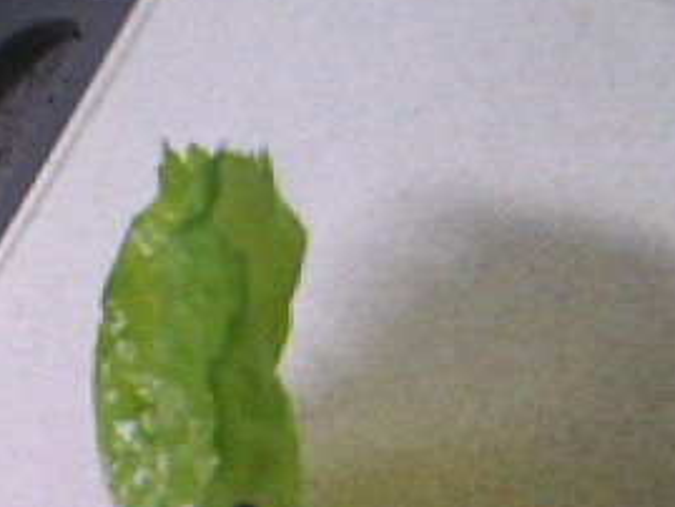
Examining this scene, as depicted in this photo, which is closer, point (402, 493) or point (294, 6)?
point (402, 493)

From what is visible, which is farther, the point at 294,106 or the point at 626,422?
the point at 294,106

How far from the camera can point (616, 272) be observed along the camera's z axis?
0.202m

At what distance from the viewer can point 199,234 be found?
13.1 cm

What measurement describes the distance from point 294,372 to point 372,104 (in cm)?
5.4

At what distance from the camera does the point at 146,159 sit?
272 mm

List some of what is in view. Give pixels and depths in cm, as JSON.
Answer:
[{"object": "lettuce", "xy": [194, 347], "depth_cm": 12.5}]

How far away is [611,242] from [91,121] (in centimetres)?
13.3

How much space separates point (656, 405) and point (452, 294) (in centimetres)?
4.1

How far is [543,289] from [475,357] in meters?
0.016

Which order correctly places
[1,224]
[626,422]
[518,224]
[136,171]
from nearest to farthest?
[626,422], [518,224], [136,171], [1,224]

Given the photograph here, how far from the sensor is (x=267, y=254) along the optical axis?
13.4 cm

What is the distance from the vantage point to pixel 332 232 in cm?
23.6

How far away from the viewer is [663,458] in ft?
0.618

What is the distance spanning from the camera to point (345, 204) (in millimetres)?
237

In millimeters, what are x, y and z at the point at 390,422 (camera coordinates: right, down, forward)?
(9, 29, 215)

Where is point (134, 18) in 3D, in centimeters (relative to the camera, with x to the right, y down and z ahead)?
(-4.8, -5.5, 28.9)

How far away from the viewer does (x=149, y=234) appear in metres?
0.134
